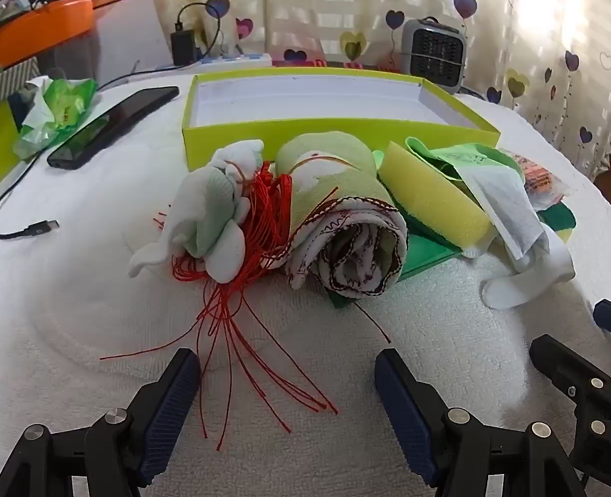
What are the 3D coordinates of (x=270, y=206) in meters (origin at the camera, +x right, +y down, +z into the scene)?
(-0.015, -0.018, 0.128)

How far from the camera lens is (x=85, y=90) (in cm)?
30.3

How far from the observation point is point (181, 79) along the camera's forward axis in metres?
0.390

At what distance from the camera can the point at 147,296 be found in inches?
5.21

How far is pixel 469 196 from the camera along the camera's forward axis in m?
0.149

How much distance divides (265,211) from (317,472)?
10.4 centimetres

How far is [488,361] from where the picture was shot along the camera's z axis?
118mm

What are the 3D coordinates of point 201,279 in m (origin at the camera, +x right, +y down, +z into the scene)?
(-0.049, 0.015, 0.141)

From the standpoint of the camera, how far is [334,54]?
548mm

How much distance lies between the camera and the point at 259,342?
121mm

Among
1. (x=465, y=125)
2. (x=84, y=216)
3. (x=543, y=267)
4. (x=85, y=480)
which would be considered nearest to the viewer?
(x=85, y=480)

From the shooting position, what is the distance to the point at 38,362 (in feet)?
0.326

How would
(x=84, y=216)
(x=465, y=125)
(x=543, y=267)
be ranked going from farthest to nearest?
(x=465, y=125), (x=84, y=216), (x=543, y=267)

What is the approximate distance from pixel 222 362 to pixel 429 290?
0.104 m

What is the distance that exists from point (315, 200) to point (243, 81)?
0.851 feet

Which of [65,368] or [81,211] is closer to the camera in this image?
[65,368]

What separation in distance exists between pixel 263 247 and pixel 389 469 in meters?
0.098

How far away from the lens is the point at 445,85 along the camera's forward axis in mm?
458

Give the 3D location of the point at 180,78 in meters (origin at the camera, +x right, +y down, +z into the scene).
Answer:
(-0.187, -0.268, 0.396)

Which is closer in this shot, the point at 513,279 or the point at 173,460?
the point at 173,460

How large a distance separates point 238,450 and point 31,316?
0.444 feet

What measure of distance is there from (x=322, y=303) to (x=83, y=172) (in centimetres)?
23.8

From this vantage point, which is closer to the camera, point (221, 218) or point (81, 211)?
point (221, 218)
